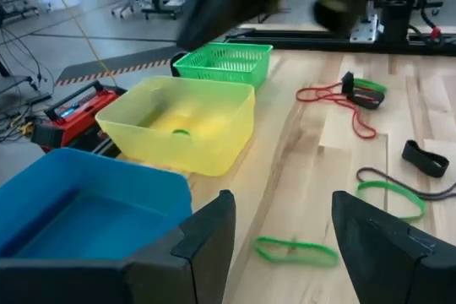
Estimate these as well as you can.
Operator: The yellow basket at (x=177, y=123) right of the gripper?
Robot: No
Operator: How should I move, left or right, to get my gripper in line with the blue basket at (x=89, y=205)?
Robot: left
Operator: Along the gripper's forward direction, how far do the fingertips have left to the yellow basket at (x=177, y=123)? I need it in cm. Round it.
Robot: 33
Operator: Suppose you drive the end effector forward by 40 cm. Would you still come up short of the blue basket at (x=89, y=205)?
Robot: No
